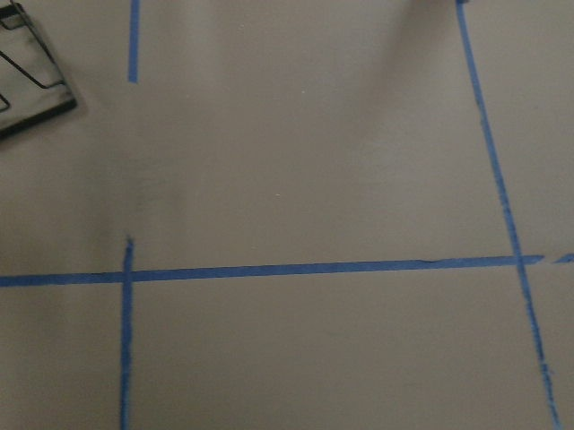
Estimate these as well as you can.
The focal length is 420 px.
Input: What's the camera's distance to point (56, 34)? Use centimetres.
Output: The distance between the lens and point (56, 34) is 43.2 cm.
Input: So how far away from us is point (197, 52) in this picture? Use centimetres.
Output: The camera is separated from point (197, 52) by 45.6 cm.
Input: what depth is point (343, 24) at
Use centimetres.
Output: The camera is separated from point (343, 24) by 50.1 cm.
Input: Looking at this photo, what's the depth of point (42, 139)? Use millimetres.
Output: Along the camera's viewing axis, point (42, 139) is 401 mm out.
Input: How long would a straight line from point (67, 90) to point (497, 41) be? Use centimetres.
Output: Measured point to point, point (67, 90) and point (497, 41) are 51.6 cm apart.
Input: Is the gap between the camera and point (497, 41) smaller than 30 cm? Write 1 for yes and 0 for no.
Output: 0
